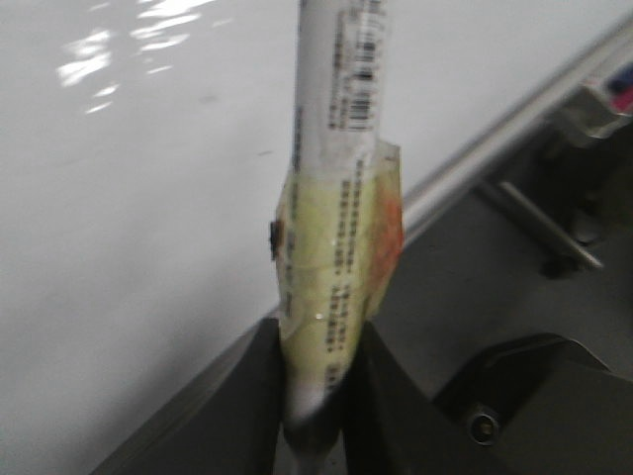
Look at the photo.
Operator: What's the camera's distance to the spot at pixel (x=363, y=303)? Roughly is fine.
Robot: ~10 centimeters.
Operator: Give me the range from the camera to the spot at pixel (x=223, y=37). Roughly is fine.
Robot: ~19 centimeters.
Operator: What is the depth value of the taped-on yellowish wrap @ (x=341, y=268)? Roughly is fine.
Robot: ~9 centimeters.
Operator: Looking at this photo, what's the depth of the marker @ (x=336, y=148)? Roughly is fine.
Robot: ~8 centimeters.
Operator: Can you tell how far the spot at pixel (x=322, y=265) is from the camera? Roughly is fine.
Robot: ~9 centimeters.
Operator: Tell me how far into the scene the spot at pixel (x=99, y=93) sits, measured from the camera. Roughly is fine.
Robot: ~17 centimeters.
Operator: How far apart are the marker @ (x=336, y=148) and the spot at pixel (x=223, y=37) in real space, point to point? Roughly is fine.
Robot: ~13 centimeters.
